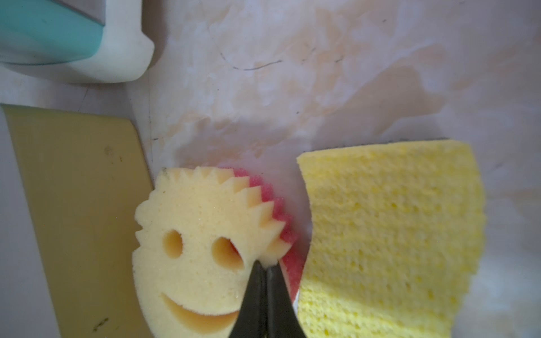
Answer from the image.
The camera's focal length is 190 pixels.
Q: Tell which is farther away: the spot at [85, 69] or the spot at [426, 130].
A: The spot at [85, 69].
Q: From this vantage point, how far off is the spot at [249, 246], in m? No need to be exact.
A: About 0.09 m.
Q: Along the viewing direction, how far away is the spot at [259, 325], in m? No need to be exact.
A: About 0.06 m.
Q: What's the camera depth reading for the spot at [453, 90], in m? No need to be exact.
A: About 0.09 m.
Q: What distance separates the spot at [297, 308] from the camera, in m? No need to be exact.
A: About 0.11 m.
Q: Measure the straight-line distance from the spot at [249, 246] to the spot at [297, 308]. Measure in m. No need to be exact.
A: About 0.05 m.
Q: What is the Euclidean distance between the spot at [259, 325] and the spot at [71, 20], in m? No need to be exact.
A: About 0.18 m.
